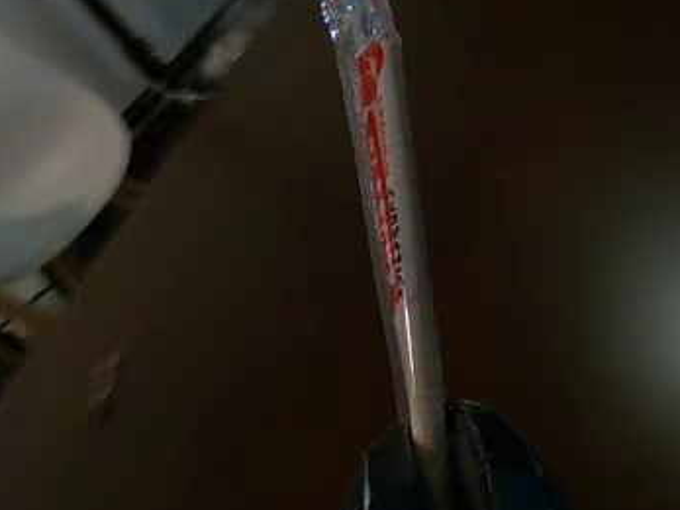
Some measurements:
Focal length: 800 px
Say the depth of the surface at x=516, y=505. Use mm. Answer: I'd estimate 81 millimetres.
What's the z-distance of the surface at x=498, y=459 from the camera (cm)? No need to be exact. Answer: It's about 9 centimetres away.
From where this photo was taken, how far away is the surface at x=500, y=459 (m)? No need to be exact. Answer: The camera is 0.09 metres from the surface at x=500, y=459.
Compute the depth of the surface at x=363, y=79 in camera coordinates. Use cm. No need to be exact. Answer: That's 12 centimetres.
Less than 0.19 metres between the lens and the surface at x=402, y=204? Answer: Yes.
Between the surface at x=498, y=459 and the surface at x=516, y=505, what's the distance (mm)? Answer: Approximately 8 millimetres.
